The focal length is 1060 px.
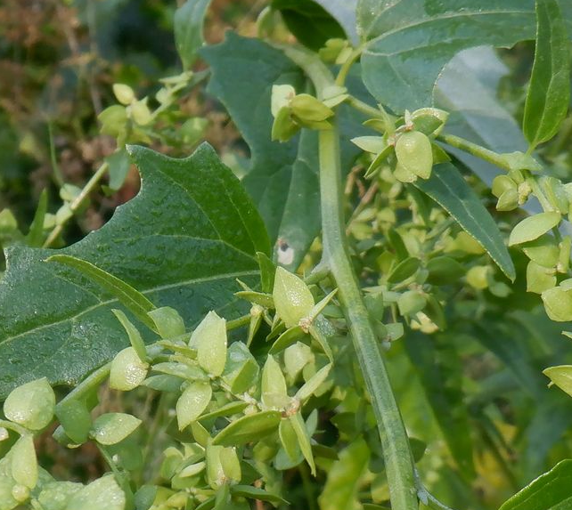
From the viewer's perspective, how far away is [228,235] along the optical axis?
423 millimetres

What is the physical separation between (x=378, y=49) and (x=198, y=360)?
22 cm

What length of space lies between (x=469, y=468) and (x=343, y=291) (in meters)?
0.38

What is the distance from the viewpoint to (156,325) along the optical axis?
338 mm

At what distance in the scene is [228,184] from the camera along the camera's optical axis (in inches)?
16.8

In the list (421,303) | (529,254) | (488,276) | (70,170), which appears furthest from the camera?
(70,170)

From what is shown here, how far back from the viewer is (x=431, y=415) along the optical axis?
2.27 ft

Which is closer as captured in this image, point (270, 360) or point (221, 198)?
point (270, 360)

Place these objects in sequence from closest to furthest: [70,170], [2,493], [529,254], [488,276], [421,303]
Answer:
[2,493] < [529,254] < [421,303] < [488,276] < [70,170]

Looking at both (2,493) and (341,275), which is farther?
(341,275)

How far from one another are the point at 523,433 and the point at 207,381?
0.59 metres

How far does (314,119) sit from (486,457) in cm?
59

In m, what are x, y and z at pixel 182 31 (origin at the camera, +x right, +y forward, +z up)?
(-0.06, 0.60, 0.12)

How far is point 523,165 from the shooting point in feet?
1.19

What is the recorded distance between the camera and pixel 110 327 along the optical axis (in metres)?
0.37

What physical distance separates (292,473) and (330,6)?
56 cm

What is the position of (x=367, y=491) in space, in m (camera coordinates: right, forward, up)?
(0.07, 0.86, -0.19)

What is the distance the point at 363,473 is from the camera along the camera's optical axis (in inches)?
32.8

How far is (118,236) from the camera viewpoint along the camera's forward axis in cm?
40

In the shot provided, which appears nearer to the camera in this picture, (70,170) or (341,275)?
(341,275)

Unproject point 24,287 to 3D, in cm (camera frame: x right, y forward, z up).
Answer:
(-9, 37, -1)

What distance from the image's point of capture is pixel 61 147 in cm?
142
